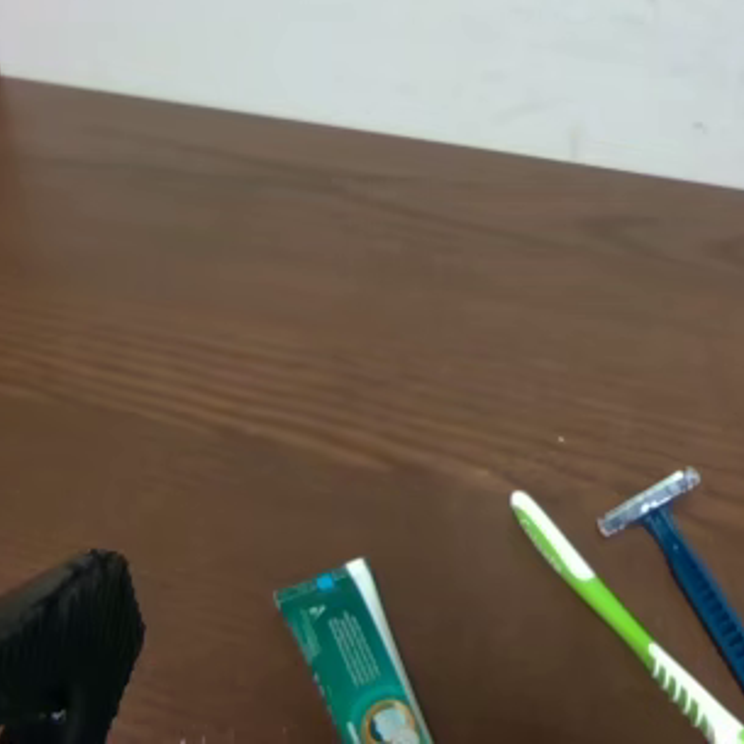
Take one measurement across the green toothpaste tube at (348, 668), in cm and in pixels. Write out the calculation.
Physical size ≈ 2.6 cm
Edges: (315, 681), (397, 649)
Apparent size = sqrt((397 - 315)^2 + (681 - 649)^2) = 88 px
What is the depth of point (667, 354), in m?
0.419
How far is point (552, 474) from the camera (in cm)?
33.8
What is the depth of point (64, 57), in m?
0.651
